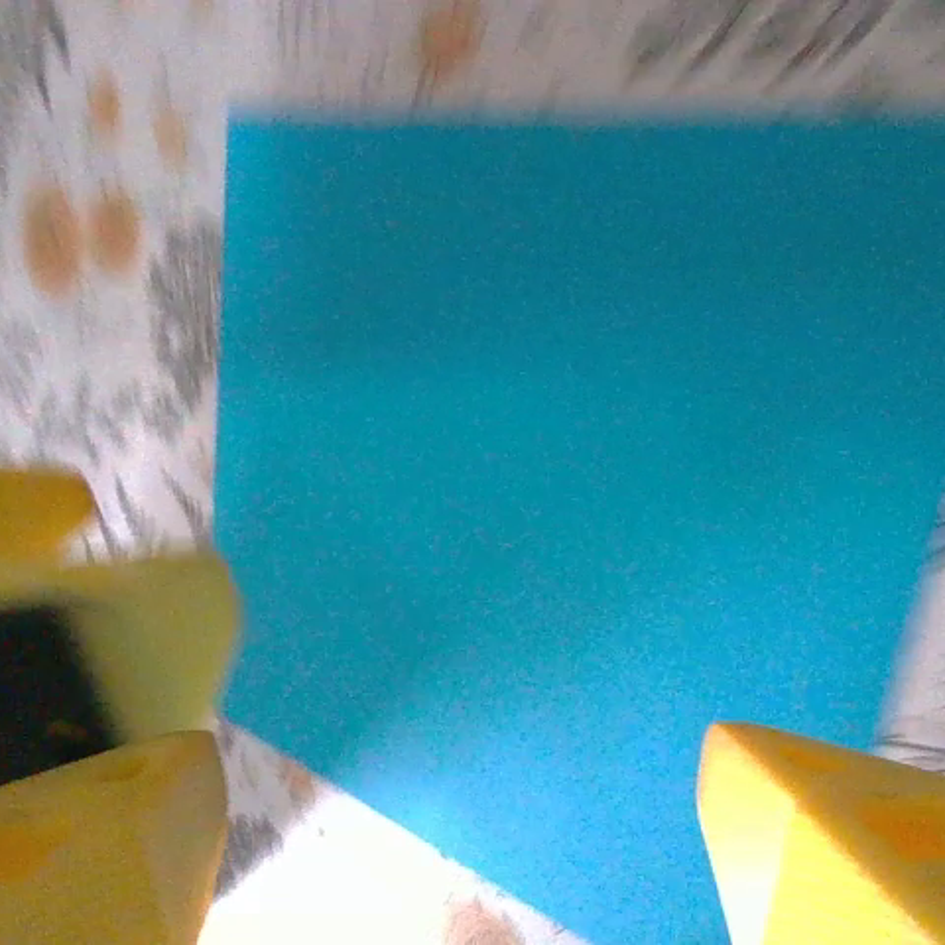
**How far to go forward till I'm level with the cyan-blue paper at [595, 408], in centimeters? Reply in plain English.**
Around 9.0 cm forward.

**State the lateral offset of the cyan-blue paper with respect to the gripper tips. [centimeters] Reply in plain English.**
3.0 cm to the right to line up with the cyan-blue paper.

**How big a vertical shift, in the end effector's frame, aims the gripper at the cyan-blue paper, in centimeters? Reply in plain English.**
Around 1.3 cm up, I think.

